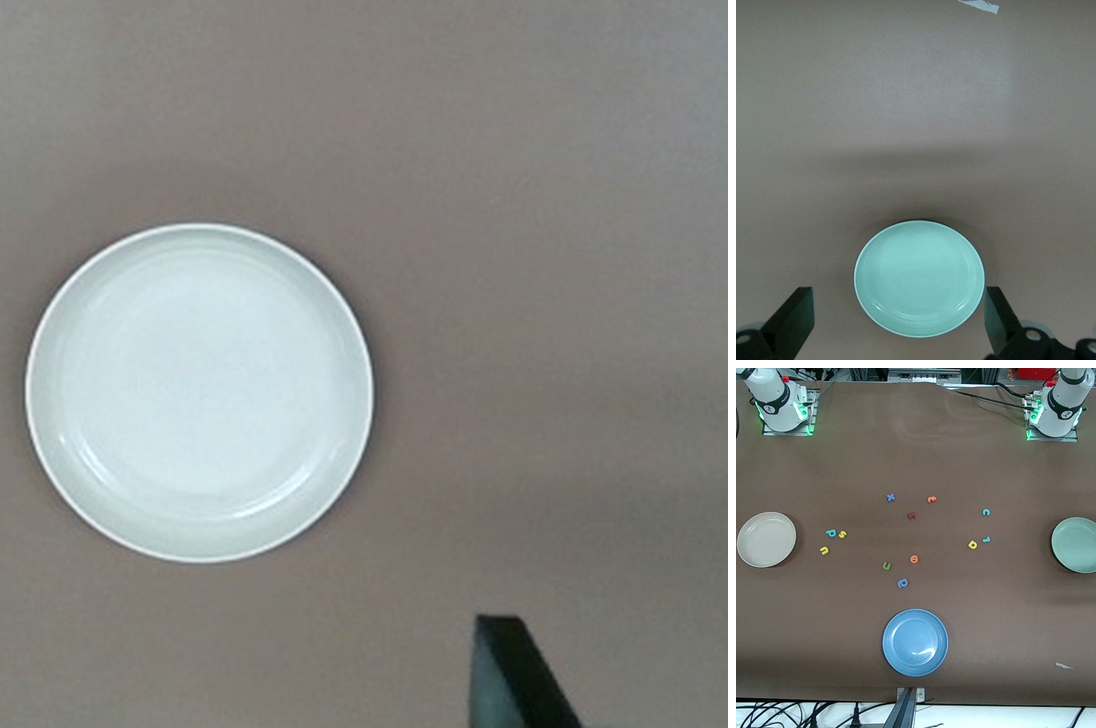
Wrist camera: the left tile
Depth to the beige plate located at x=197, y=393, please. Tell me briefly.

The camera sees the beige plate located at x=197, y=393 at a depth of 22.8 inches.

